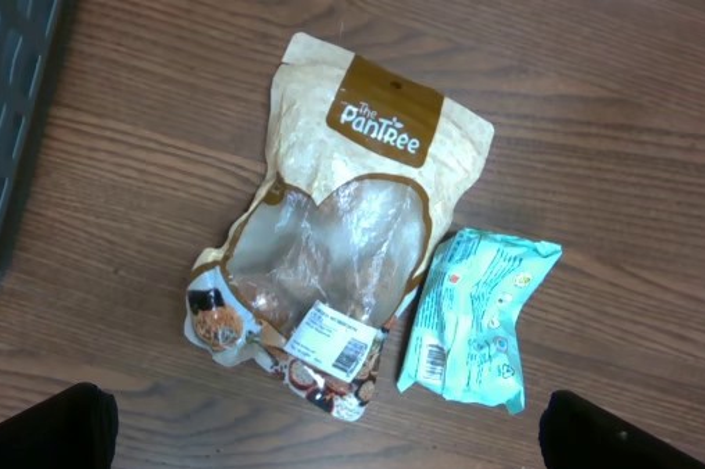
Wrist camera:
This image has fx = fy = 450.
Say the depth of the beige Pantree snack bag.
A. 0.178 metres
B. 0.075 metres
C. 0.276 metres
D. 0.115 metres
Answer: C
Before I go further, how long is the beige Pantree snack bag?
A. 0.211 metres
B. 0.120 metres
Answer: A
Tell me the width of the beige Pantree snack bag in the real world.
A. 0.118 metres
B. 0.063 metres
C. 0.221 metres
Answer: A
